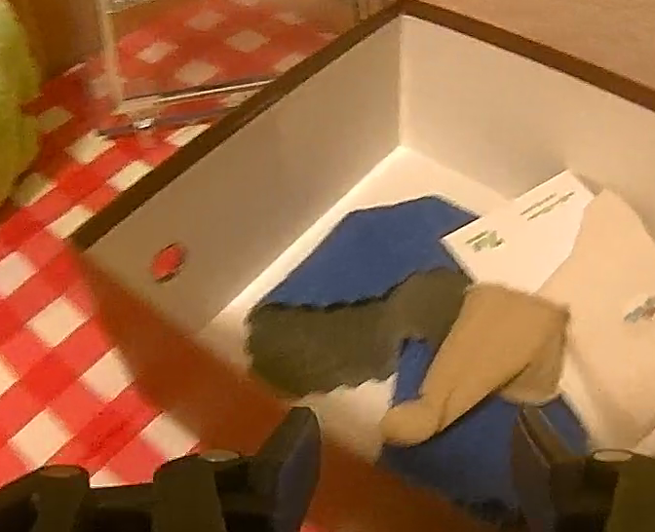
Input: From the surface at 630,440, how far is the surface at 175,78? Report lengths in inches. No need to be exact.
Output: ~15 inches
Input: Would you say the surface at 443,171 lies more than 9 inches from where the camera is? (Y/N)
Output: Y
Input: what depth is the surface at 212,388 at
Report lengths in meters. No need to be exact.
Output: ~0.27 meters
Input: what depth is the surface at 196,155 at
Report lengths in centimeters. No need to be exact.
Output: ~33 centimeters
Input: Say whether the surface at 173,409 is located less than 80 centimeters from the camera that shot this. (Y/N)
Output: Y
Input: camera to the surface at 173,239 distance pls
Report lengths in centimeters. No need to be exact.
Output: ~34 centimeters
